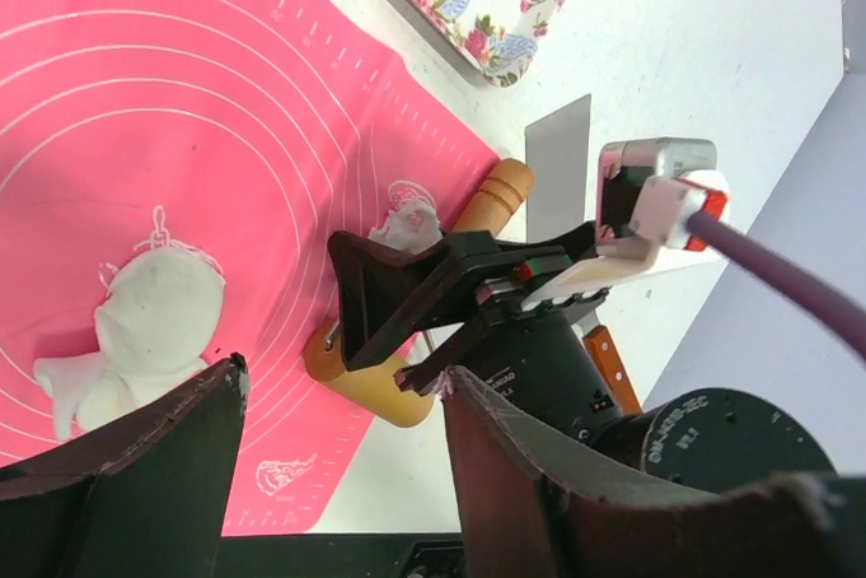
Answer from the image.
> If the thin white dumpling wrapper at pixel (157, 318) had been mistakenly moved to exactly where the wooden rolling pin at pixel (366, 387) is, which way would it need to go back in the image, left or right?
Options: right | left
left
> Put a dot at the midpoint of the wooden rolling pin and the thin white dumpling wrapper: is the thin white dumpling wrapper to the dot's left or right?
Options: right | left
left
